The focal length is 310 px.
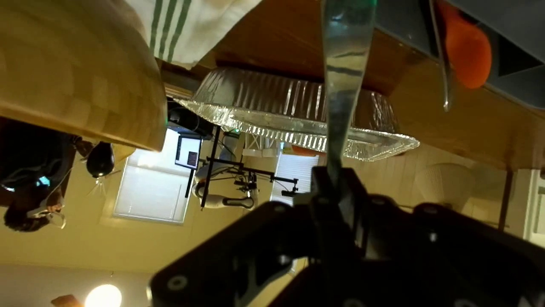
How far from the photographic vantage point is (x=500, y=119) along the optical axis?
17.07 inches

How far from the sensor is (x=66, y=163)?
3.506 ft

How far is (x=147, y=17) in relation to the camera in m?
0.312

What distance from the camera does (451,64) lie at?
0.856ft

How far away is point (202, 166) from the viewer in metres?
2.238

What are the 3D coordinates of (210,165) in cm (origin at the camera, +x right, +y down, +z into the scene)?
(-42.9, 7.3, 207.6)

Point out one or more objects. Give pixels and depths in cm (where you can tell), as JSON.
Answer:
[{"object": "silver utensil", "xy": [347, 64]}, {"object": "orange spoon", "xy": [470, 56], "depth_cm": 24.6}]

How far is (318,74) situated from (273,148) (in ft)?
9.306

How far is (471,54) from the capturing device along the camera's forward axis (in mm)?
245

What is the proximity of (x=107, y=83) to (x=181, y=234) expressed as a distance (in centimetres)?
398.9

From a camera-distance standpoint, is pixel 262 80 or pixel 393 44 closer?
pixel 393 44

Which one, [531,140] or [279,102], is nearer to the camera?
[279,102]

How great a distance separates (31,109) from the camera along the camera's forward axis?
18.0 cm

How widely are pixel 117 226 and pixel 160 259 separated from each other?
0.659 metres

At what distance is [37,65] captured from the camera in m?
0.183

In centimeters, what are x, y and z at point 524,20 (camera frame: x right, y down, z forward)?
(20.1, -10.8, 25.2)

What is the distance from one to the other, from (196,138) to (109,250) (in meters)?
2.301

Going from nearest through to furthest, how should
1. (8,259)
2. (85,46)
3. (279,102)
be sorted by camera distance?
(85,46) → (279,102) → (8,259)
